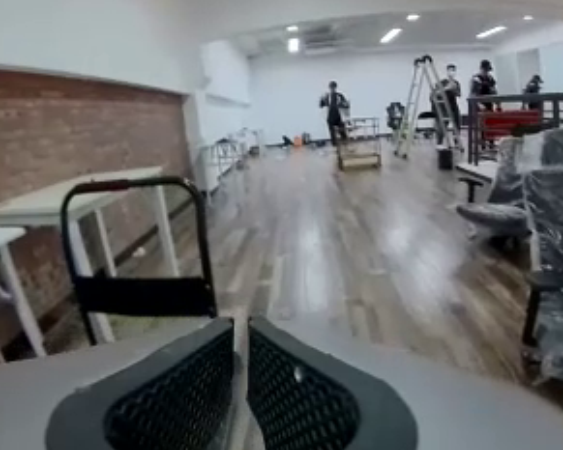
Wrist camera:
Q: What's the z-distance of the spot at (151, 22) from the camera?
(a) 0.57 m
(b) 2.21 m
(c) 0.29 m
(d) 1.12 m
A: (b) 2.21 m
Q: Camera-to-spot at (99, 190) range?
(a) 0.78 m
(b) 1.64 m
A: (a) 0.78 m
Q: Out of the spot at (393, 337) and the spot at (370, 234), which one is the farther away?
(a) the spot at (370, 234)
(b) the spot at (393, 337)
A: (a) the spot at (370, 234)
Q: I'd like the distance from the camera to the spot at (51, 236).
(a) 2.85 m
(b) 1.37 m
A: (b) 1.37 m
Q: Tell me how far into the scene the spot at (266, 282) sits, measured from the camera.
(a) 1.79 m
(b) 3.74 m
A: (a) 1.79 m
